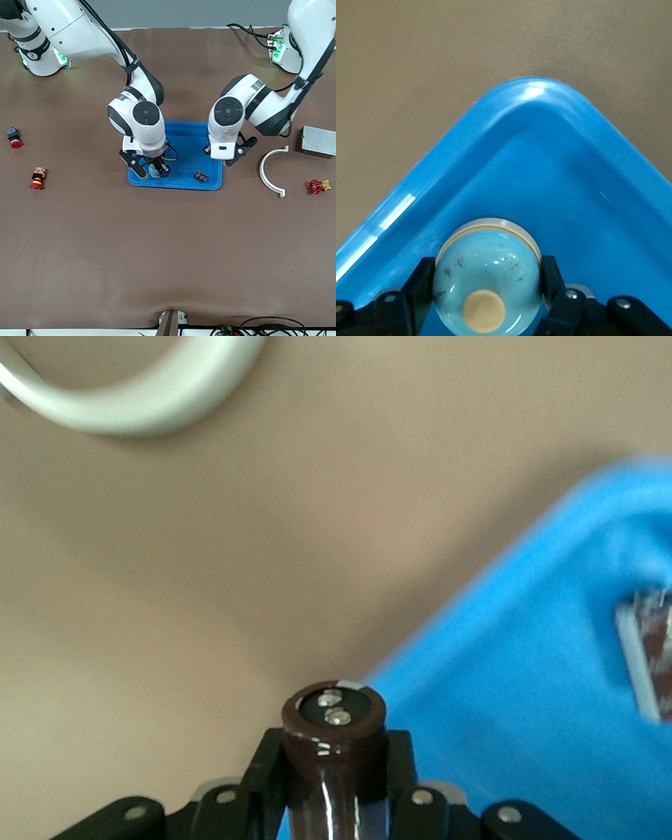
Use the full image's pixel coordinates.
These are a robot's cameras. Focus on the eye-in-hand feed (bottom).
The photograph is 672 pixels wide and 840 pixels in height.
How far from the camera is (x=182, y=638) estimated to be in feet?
0.89

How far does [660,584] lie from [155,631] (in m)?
0.24

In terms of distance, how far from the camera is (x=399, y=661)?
0.20 metres

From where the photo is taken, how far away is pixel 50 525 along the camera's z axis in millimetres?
276

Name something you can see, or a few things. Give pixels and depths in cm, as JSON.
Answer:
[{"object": "dark brown capacitor", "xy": [334, 768], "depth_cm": 13.5}]

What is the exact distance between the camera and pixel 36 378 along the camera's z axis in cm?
25.1

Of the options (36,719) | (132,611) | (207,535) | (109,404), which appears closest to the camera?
(109,404)

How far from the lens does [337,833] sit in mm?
141

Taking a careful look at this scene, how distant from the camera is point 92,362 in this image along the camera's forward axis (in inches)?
9.71

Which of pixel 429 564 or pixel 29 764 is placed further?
pixel 29 764

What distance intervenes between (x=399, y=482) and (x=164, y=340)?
0.13 metres

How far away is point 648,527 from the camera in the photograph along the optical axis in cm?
18.9

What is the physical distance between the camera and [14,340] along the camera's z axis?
10.06 inches

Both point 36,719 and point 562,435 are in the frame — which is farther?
point 36,719

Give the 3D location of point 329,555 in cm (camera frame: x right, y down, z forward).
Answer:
(-0.3, -1.5, 23.6)

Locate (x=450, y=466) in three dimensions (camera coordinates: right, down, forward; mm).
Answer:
(49, -52, 211)

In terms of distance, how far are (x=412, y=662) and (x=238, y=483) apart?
0.384ft

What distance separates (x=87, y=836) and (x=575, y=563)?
0.19 metres
